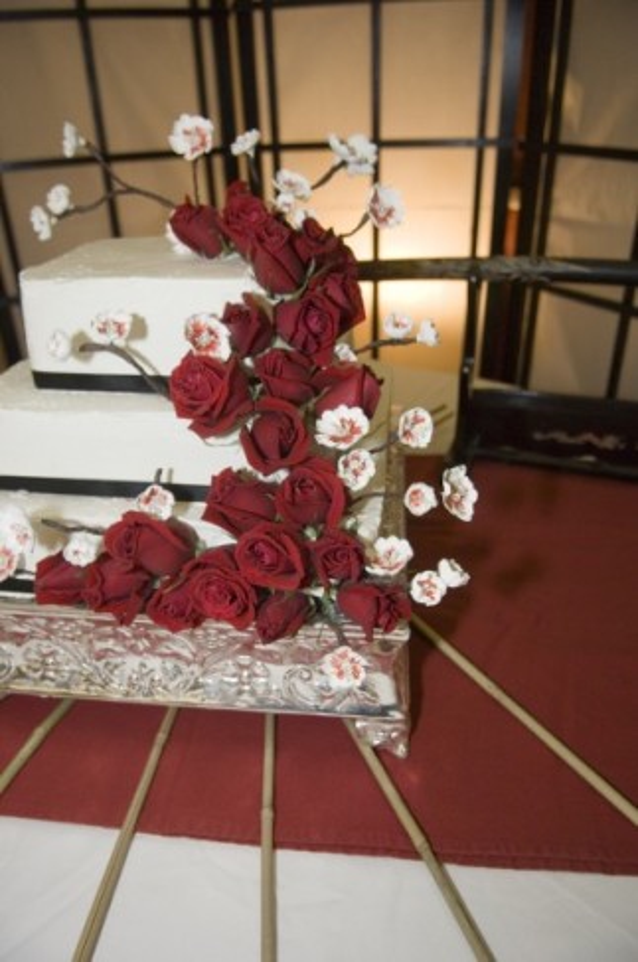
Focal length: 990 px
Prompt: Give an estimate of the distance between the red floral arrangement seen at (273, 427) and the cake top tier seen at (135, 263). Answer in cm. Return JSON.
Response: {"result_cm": 17.1}

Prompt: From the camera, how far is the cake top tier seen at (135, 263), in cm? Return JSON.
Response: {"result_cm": 65.2}

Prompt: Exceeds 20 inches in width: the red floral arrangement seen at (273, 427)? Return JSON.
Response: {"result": false}

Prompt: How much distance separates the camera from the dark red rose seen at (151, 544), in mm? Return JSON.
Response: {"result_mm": 583}

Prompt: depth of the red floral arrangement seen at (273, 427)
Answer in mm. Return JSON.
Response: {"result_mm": 564}

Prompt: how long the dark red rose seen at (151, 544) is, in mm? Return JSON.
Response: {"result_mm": 53}

